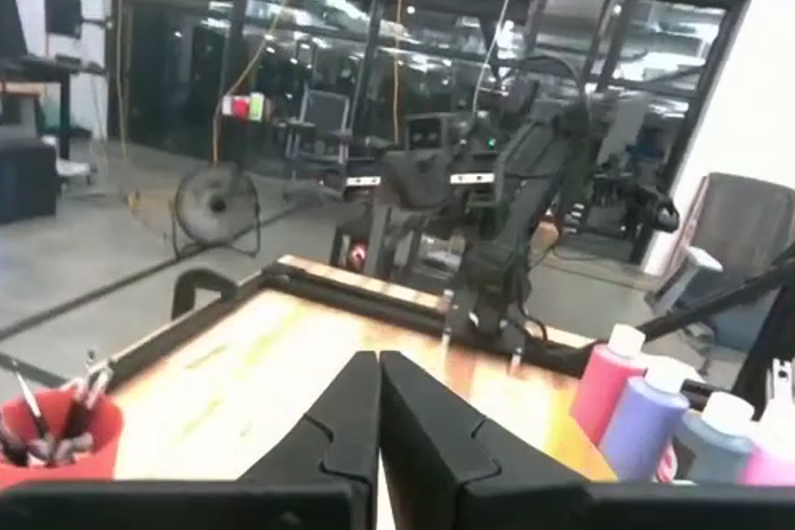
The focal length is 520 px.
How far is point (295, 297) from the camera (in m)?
0.871
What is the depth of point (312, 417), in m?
0.074
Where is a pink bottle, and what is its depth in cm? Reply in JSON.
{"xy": [615, 365], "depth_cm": 49.6}
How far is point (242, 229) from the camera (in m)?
3.553
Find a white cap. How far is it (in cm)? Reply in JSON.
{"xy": [728, 413], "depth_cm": 39.3}
